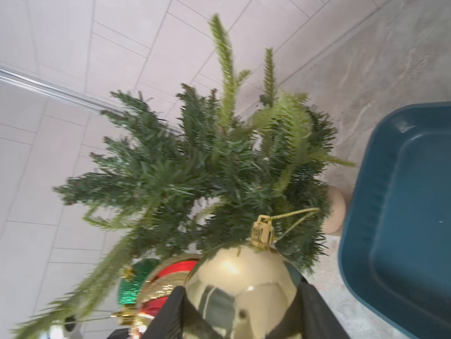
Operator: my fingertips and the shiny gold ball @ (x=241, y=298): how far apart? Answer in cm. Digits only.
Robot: 2.2
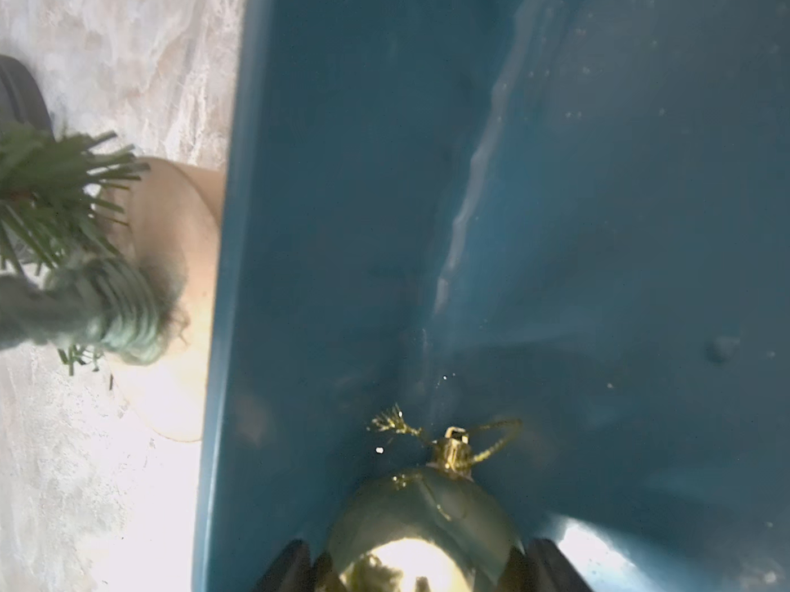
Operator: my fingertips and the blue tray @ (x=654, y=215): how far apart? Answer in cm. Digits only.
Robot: 9.4
